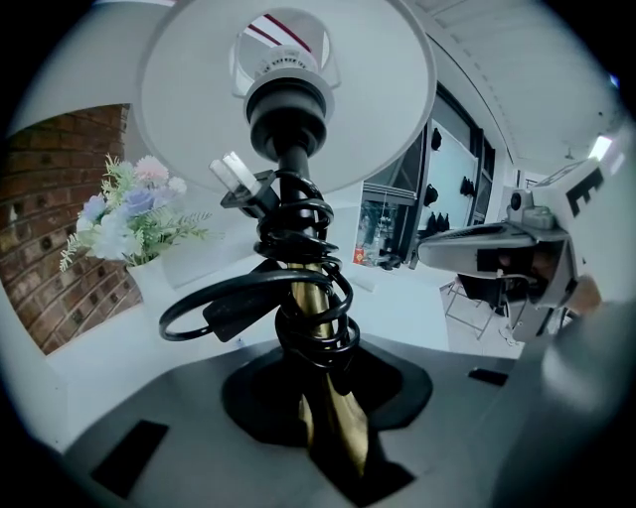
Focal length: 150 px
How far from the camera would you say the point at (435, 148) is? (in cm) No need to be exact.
124 cm.
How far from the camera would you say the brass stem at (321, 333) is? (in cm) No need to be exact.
8 cm.
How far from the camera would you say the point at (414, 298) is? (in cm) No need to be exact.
43 cm.
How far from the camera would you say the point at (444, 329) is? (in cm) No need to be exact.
30 cm.
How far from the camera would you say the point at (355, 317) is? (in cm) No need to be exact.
36 cm.
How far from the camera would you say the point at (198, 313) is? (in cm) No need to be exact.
29 cm.
